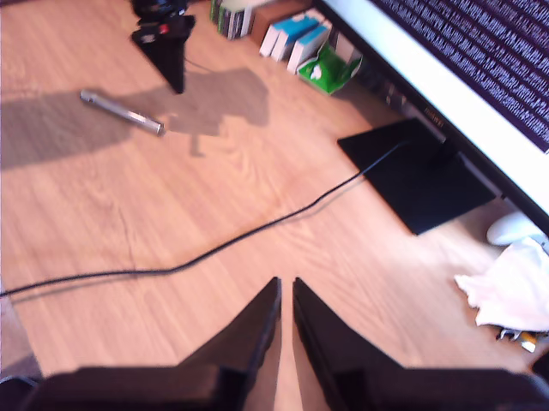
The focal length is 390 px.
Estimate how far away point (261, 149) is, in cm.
54.3
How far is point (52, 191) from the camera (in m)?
0.425
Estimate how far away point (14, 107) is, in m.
0.480
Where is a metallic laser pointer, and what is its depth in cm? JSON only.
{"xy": [147, 123], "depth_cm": 50.9}
